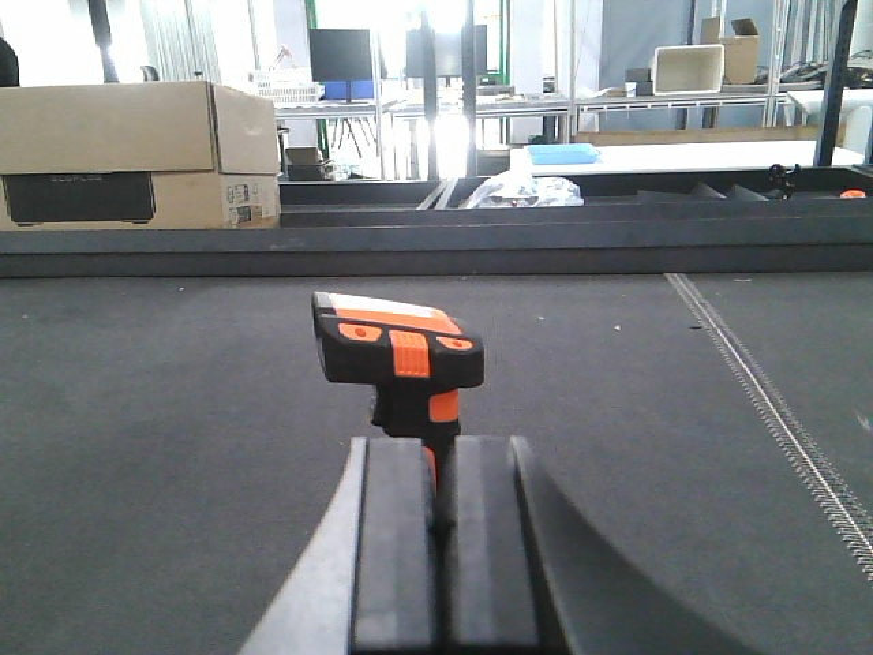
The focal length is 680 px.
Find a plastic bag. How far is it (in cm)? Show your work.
Location: (508, 190)
Edge pixels: (476, 190), (577, 187)
Span in pixels = sqrt((577 - 476)^2 + (190 - 187)^2) = 101 px
Actual span ≈ 26.4 cm
Depth = focal length * actual span / span in pixels = 680 * 26.4 / 101 = 177.7 cm
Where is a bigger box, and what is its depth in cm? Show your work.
Location: (156, 153)
Edge pixels: (137, 84), (139, 226)
Span in pixels = sqrt((139 - 137)^2 + (226 - 84)^2) = 142 px
Actual span ≈ 21.8 cm
Depth = focal length * actual span / span in pixels = 680 * 21.8 / 142 = 104.4 cm
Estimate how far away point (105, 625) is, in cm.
40.7
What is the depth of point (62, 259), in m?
1.116
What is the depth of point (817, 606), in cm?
39.3
